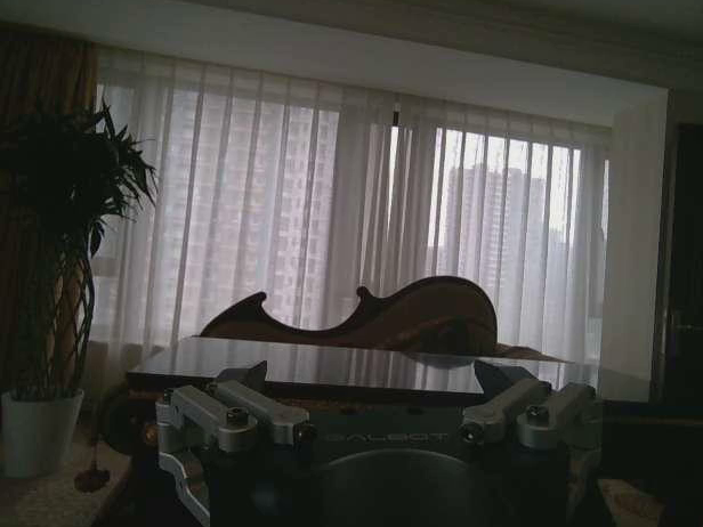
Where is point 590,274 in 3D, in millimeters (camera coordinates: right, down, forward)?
(1761, 78, 3307)

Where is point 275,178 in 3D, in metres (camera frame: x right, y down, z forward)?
(-0.495, -0.555, 2.914)

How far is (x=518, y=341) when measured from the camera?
10.295 feet

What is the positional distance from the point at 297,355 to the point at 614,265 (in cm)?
238.9

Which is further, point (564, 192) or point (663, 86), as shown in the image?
point (564, 192)

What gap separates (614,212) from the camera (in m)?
2.739

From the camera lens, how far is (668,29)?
2.313 m

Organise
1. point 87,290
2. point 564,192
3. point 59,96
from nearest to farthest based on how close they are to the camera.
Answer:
1. point 87,290
2. point 59,96
3. point 564,192

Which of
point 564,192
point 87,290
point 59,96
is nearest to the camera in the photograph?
point 87,290

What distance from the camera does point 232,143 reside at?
2.872m

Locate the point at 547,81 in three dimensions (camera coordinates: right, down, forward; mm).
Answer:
(1080, -1007, 2474)

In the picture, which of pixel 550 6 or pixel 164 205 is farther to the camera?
pixel 164 205

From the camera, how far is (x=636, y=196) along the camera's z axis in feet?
8.436

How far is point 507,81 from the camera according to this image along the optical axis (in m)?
2.533

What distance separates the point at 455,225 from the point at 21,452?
269.9 centimetres

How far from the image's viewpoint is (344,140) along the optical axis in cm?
300.2

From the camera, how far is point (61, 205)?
1982 mm

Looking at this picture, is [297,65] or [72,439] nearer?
[72,439]

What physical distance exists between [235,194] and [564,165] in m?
2.357

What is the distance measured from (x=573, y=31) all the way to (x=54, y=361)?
3.098 metres

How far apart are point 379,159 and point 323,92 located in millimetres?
572

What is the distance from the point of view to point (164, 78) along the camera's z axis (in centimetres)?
281.2

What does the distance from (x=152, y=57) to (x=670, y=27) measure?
2935mm
